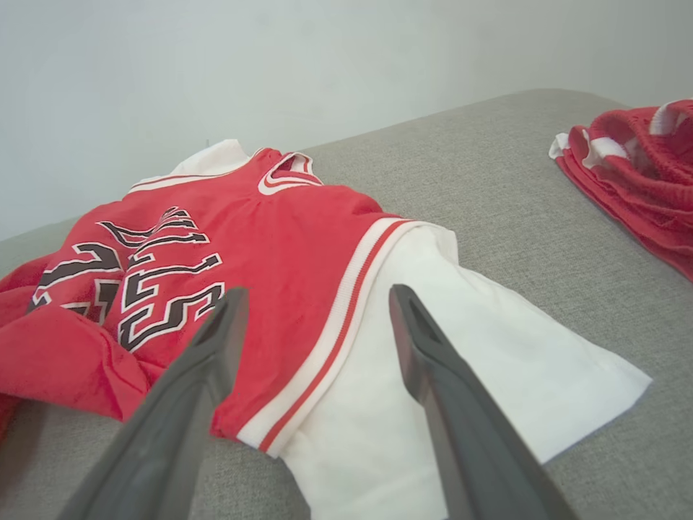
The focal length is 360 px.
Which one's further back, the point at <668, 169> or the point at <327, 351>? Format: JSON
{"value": "point at <668, 169>"}
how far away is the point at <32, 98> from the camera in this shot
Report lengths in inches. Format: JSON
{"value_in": 19.6}
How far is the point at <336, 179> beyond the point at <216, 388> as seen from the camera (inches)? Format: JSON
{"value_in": 8.9}
